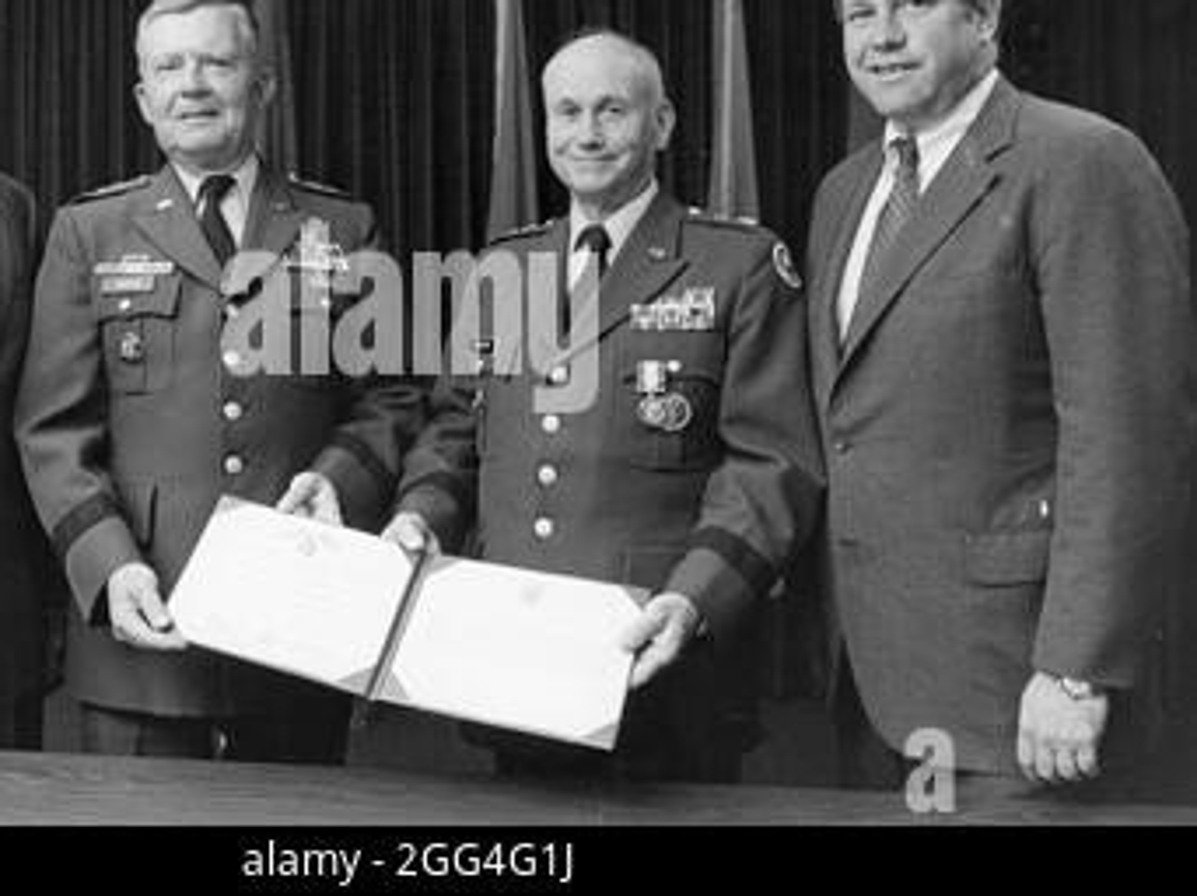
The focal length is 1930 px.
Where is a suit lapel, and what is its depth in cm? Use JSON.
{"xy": [939, 211], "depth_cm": 216.0}
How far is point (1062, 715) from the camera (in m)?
2.05
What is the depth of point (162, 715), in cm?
243.2
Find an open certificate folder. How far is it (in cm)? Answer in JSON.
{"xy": [411, 624], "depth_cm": 208.1}
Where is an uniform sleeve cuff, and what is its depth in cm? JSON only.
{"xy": [99, 565], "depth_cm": 232.1}
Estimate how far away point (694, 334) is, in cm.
234.0
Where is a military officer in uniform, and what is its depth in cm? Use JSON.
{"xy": [194, 397], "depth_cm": 244.4}
